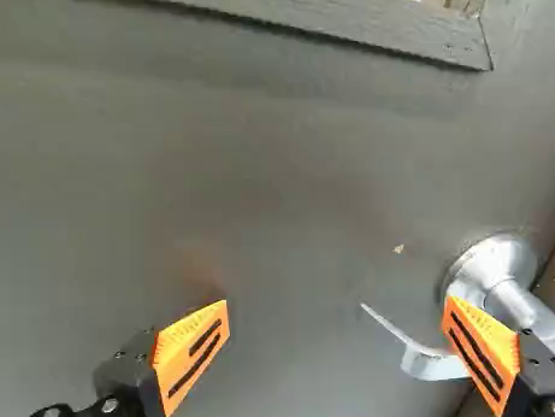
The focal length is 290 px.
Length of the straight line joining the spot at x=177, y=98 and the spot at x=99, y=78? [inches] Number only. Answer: 1.2
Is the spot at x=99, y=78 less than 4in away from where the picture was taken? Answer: nope
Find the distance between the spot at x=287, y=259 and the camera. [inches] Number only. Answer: 7.3
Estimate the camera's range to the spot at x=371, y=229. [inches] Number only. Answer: 7.2
